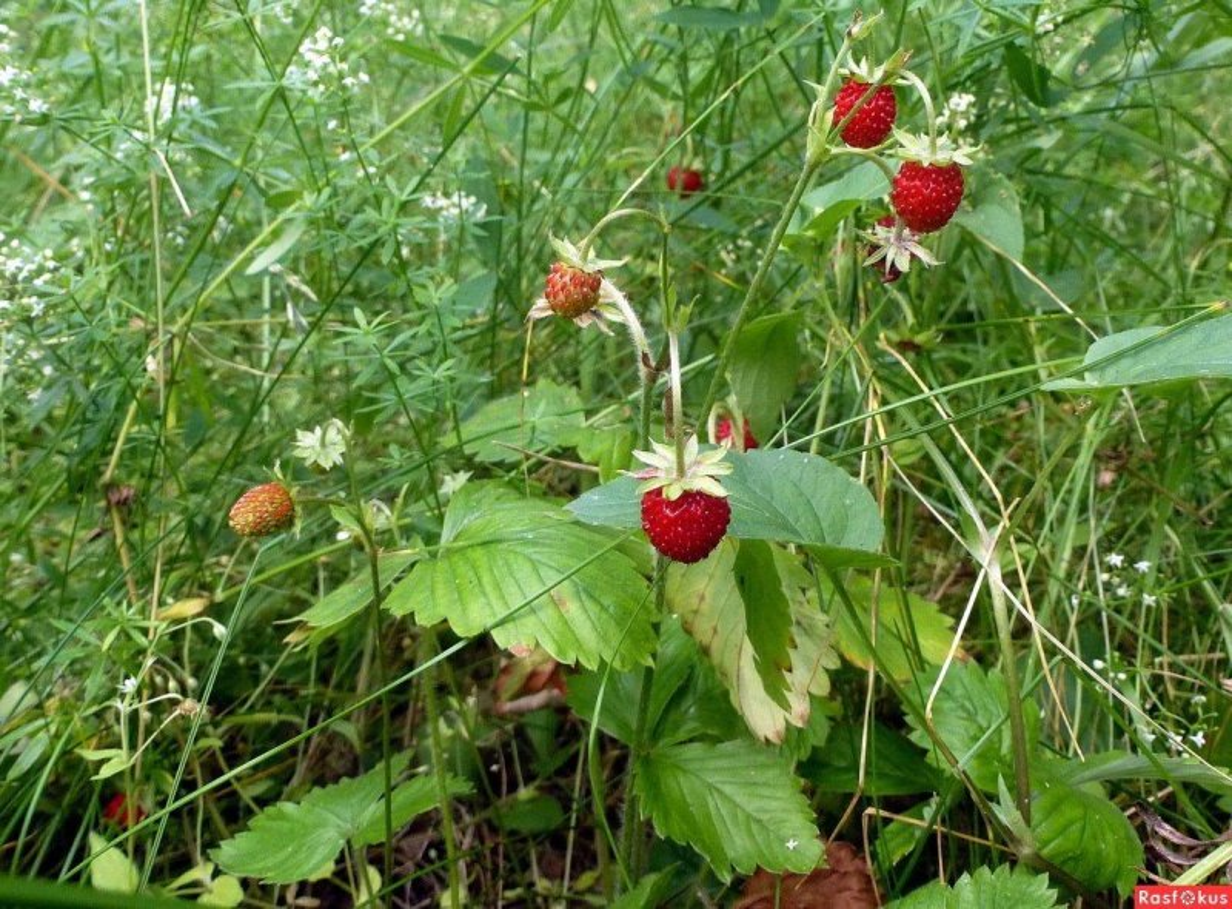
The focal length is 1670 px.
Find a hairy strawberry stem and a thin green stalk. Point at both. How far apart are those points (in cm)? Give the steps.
Hairy strawberry stem: pixel (676, 398), depth ~ 24.3 cm
Thin green stalk: pixel (756, 287), depth ~ 25.4 cm
Gap across the image ~ 2.1 cm
Depth gap = 25.4 - 24.3 = 1.1 cm
Total distance = sqrt(gap across the image**2 + depth gap**2) = sqrt(2.1**2 + 1.1**2) = 2.4 cm
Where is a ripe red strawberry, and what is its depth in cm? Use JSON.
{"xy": [684, 523], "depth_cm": 24.3}
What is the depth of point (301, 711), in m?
0.36
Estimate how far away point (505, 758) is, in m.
0.35
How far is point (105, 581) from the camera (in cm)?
34.0
